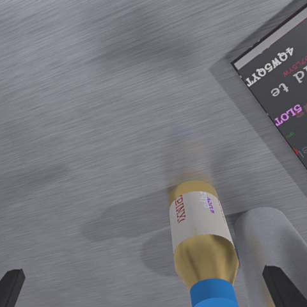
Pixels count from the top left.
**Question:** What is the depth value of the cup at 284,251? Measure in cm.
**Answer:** about 22.8 centimetres

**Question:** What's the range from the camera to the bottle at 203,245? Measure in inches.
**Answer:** about 7.8 inches

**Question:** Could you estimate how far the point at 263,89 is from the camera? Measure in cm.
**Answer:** about 19.2 centimetres

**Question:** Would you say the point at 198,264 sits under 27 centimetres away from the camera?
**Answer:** yes

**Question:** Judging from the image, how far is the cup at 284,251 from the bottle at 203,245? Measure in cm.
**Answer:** about 7.8 centimetres

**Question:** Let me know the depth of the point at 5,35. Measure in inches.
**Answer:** about 7.3 inches

